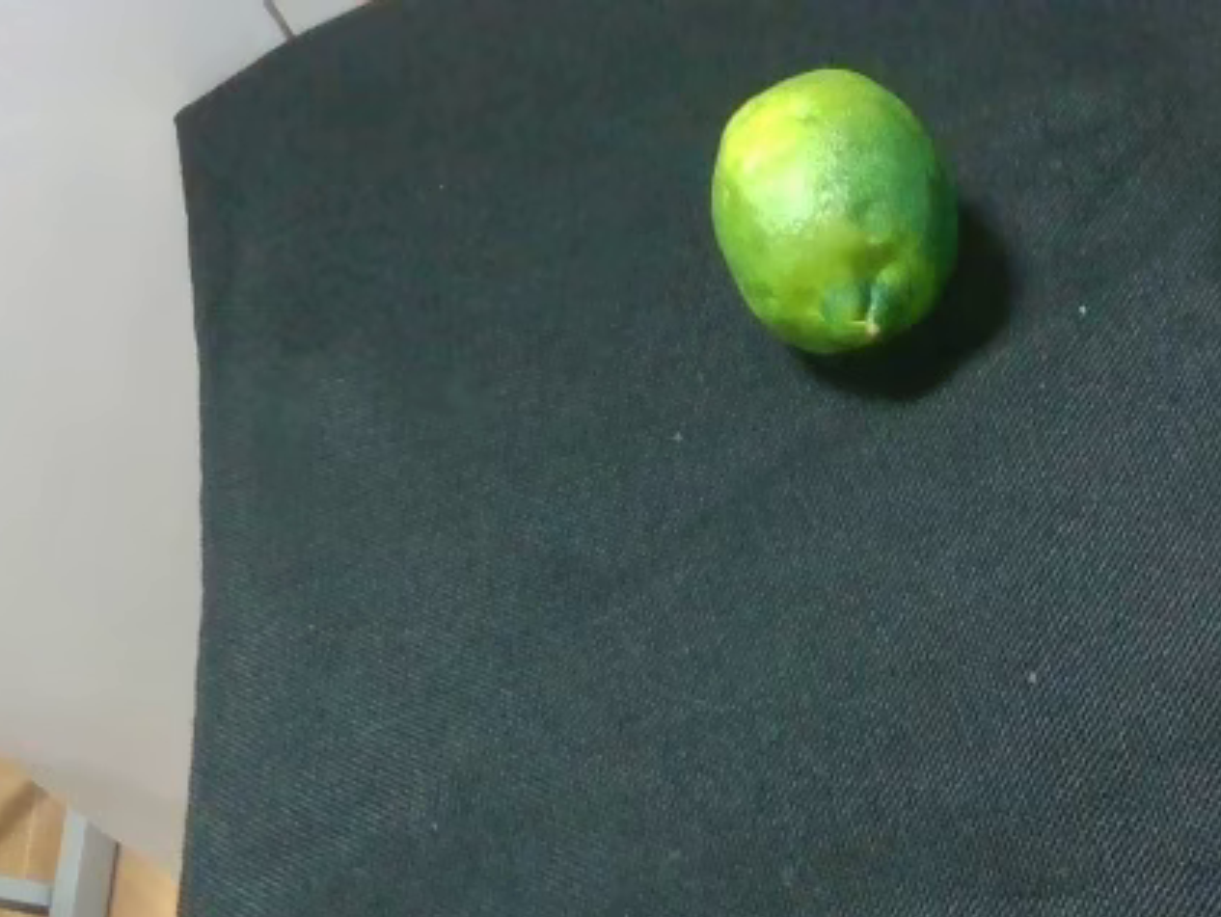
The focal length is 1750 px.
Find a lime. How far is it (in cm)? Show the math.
Pixel: (834, 209)
Edge pixels: (772, 87), (893, 330)
Span in pixels = √((893 − 772)² + (330 − 87)²) = 271 px
Actual span ≈ 7.3 cm
Distance from the camera = focal length × actual span ÷ span in pixels = 1750 × 7.3 ÷ 271 = 47.1 cm
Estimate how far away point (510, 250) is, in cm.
54.1
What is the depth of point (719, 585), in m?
0.451
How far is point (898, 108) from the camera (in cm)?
45.1
